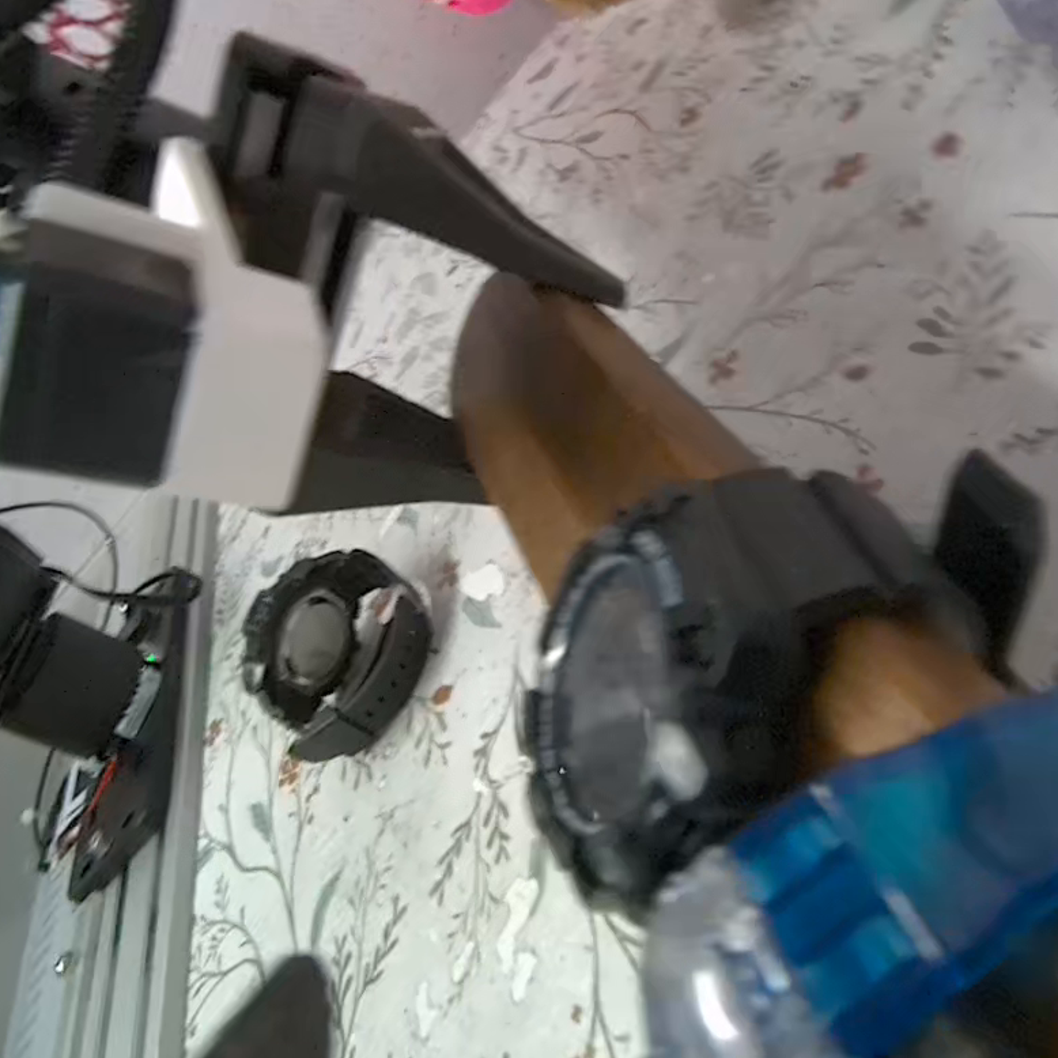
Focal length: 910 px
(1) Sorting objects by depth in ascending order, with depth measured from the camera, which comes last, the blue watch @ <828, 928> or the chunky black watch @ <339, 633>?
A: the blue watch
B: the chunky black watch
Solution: B: the chunky black watch
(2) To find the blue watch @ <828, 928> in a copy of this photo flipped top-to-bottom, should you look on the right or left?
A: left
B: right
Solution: B: right
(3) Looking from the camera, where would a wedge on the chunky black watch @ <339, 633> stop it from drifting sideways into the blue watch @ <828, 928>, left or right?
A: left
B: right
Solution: B: right
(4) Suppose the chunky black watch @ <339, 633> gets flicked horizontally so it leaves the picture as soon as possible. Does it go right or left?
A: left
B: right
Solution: A: left
